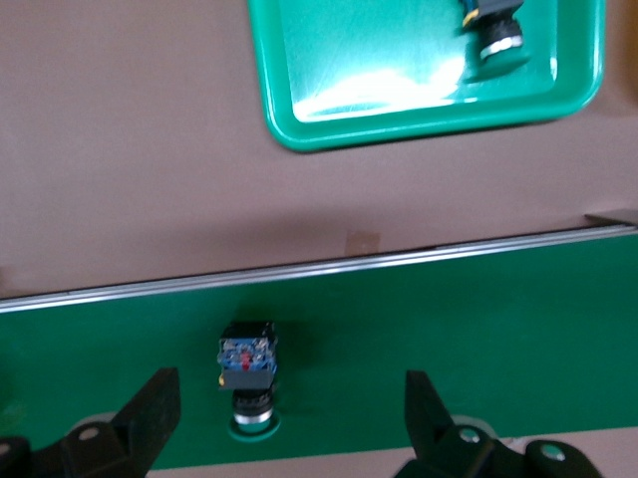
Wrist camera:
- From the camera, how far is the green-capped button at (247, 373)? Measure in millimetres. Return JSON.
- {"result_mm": 254}
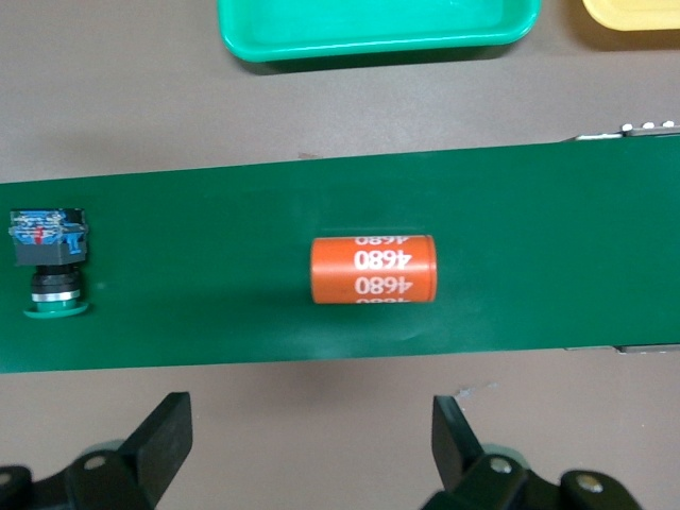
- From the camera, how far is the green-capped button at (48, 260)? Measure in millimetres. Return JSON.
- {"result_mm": 291}
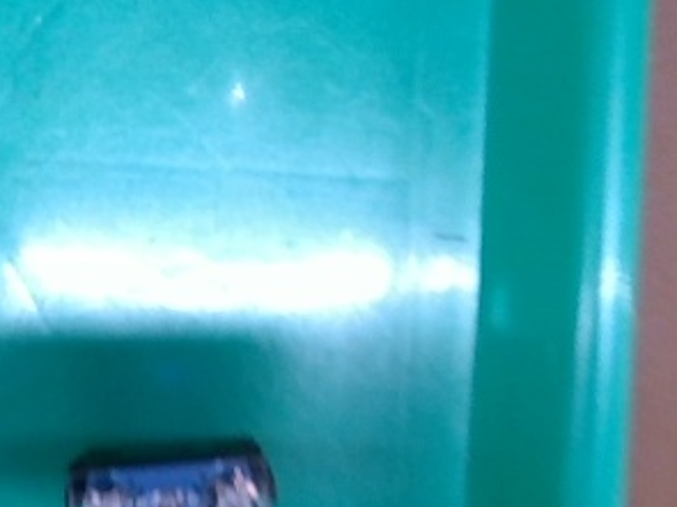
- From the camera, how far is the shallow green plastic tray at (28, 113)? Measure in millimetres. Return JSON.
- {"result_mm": 169}
